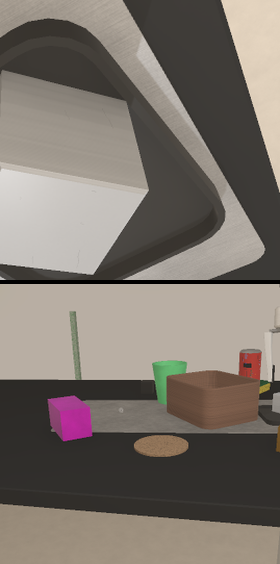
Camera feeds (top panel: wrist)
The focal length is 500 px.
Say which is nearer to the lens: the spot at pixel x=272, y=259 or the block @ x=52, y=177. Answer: The block @ x=52, y=177 is in front.
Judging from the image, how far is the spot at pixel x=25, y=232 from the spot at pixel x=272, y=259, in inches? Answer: Approximately 6.5 inches.
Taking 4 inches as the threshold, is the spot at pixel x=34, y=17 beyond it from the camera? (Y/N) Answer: Y
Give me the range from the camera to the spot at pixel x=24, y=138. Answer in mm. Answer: Approximately 135 millimeters.
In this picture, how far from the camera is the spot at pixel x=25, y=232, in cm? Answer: Depth: 14.4 centimeters.
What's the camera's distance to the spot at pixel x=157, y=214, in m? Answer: Close to 0.219 meters.
